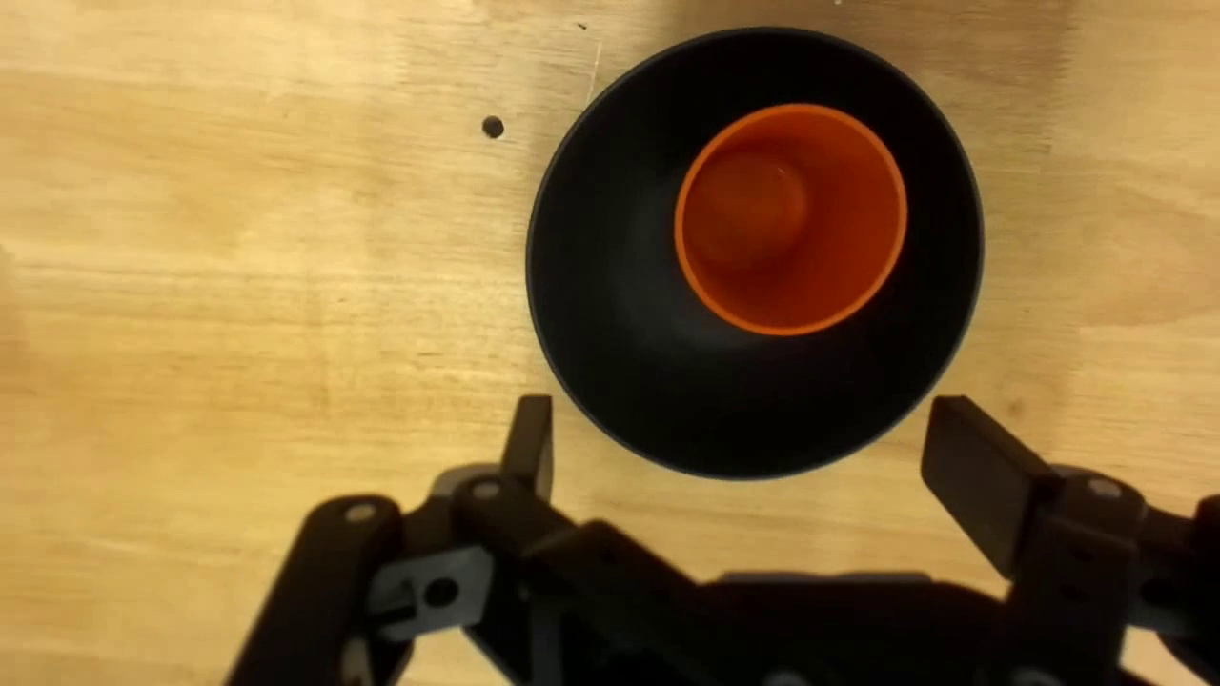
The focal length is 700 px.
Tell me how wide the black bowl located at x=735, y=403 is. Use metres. It's about 0.170m across.
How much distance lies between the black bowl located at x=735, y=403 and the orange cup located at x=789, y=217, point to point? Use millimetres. My estimate is 89mm.
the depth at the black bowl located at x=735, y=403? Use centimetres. Roughly 32.0cm from the viewpoint.
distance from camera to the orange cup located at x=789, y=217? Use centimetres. I'd estimate 32.1cm.
